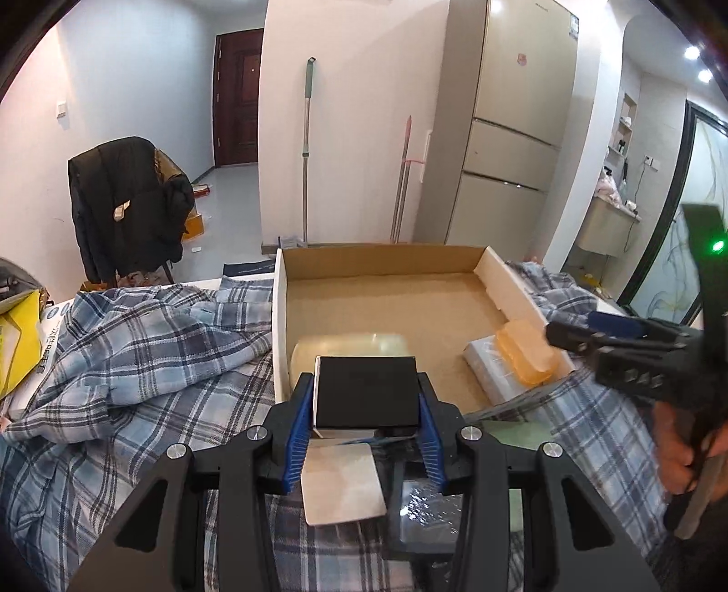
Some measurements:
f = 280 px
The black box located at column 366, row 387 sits 102 mm from the camera.
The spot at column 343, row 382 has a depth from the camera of 104 mm.
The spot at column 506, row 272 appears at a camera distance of 275 mm.
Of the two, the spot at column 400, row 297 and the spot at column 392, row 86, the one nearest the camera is the spot at column 400, row 297.
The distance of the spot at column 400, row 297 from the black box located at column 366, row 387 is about 189 mm.
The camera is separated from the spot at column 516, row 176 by 1033 mm.
